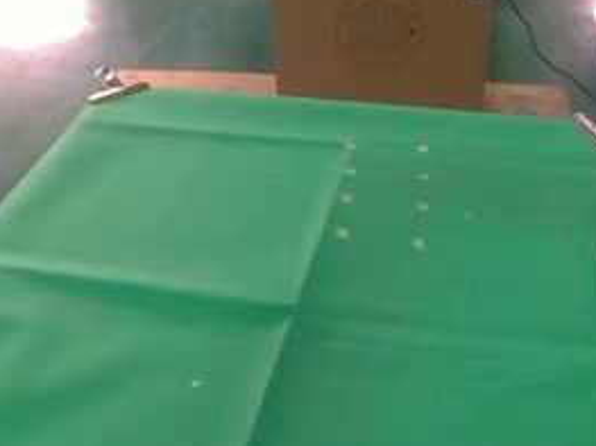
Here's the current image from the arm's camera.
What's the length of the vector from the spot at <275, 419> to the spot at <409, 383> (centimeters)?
11.4 cm.
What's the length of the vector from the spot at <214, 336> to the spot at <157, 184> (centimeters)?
23.8 cm.
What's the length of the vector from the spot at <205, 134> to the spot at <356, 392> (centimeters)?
41.2 cm.
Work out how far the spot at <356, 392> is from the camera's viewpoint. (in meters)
0.784 m.
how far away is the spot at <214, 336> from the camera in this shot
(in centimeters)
82.8 cm.
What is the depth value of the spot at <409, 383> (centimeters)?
79.6 cm.
